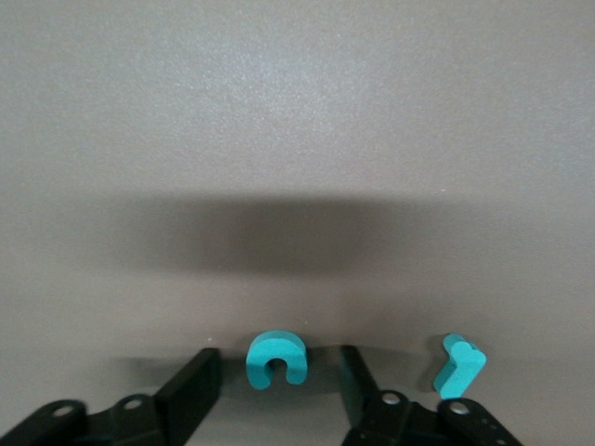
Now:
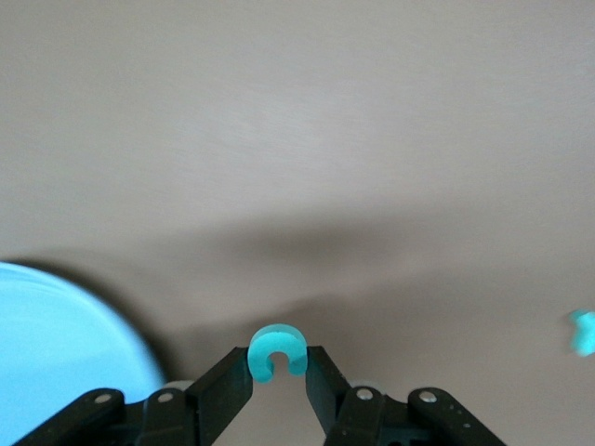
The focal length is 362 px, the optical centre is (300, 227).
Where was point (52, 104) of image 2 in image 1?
out of view
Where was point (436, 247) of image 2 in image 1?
[268, 177]
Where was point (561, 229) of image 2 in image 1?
[468, 206]
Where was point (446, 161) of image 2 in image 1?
[318, 39]
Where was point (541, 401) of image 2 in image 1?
out of view
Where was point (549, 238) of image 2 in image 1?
[448, 214]
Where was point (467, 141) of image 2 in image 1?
[359, 17]
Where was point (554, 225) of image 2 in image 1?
[460, 196]
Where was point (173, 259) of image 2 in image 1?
out of view
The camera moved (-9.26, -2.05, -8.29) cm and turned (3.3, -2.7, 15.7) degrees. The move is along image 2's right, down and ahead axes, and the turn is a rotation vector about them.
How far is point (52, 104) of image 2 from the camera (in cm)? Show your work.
Same point in image 1: out of view, so can't triangulate
Depth by eye ≈ 20.7 cm
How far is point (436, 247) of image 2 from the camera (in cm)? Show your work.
Same point in image 1: (268, 177)
Lens distortion: small
With the camera's turn undone = (268, 177) rotated by (-3.3, 2.7, -15.7) degrees = (276, 206)
Disparity in x = 276 - 436 = -160 px
Pixels from centre = 276 - 300 = -24 px
Depth = (focal length · move right - pixels from centre · move ahead) / disparity = (362 · (-9.26) - (-24) · (-8.29)) / (-160) = (-3352.12 - 198.96) / (-160) = -3551.08 / (-160) = 22.2 cm
